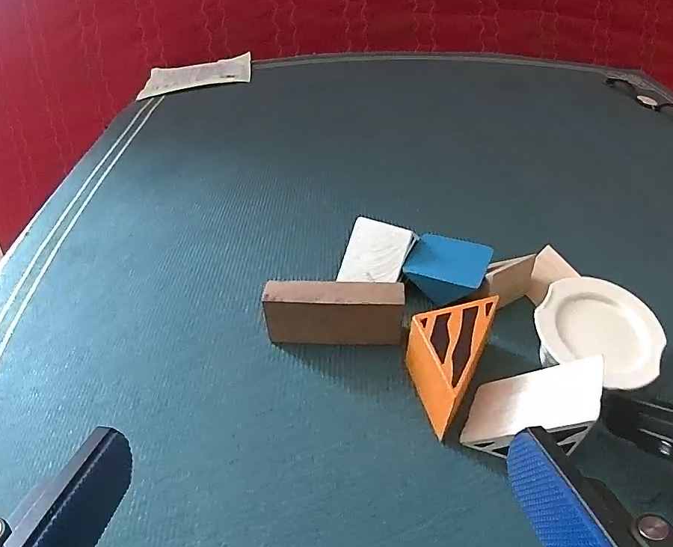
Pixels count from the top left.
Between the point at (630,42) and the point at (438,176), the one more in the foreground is the point at (438,176).
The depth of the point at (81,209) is 31.3 cm.
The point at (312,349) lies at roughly 20.2 cm from the camera.
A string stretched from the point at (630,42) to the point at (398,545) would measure 79.4 cm.
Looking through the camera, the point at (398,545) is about 13.3 cm away.
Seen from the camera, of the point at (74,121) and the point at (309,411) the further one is the point at (74,121).
